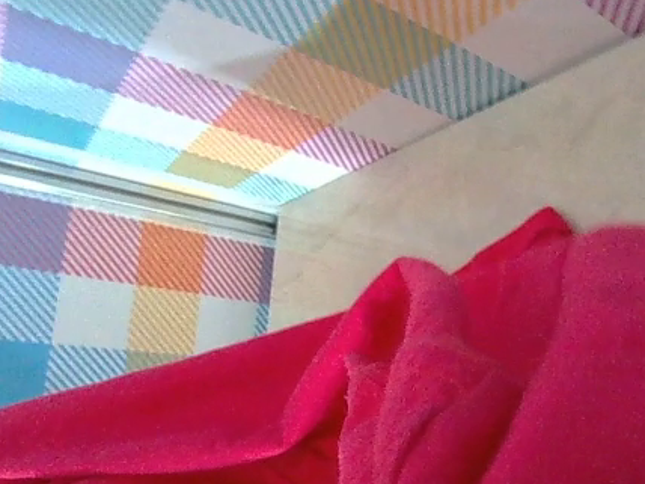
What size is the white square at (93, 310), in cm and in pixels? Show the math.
Actual span ≈ 8.2 cm
Edge pixels: (89, 345), (98, 281)
Apparent span = sqrt((98 - 89)^2 + (345 - 281)^2) = 65 px
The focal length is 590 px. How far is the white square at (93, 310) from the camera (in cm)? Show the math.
Depth = focal length * actual span / apparent span = 590 * 8.2 / 65 = 74.4 cm
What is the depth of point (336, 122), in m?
0.557
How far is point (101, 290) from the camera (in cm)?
75.6
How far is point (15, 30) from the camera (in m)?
0.441
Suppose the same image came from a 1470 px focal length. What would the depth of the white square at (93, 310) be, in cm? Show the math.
Depth = focal length * actual span / apparent span = 1470 * 8.2 / 65 = 185.4 cm
